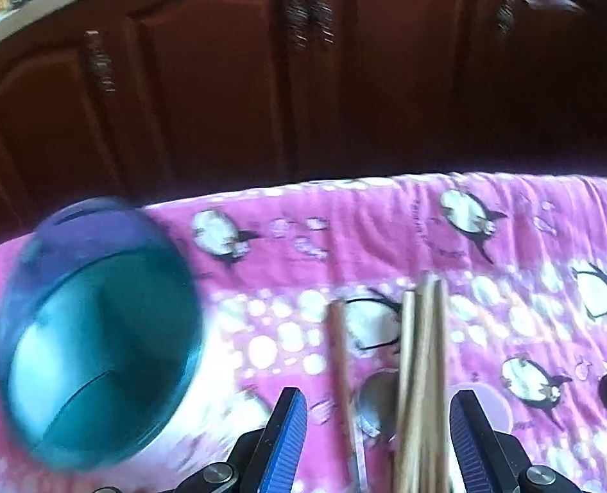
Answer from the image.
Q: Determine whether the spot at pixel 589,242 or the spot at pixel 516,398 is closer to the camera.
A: spot at pixel 516,398
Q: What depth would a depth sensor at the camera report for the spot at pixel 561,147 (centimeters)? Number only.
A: 95.2
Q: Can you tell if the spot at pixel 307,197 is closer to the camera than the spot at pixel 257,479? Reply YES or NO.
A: NO
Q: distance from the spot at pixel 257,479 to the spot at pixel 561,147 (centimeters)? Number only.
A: 120.4
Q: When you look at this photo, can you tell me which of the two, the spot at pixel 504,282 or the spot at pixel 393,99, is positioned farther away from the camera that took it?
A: spot at pixel 393,99
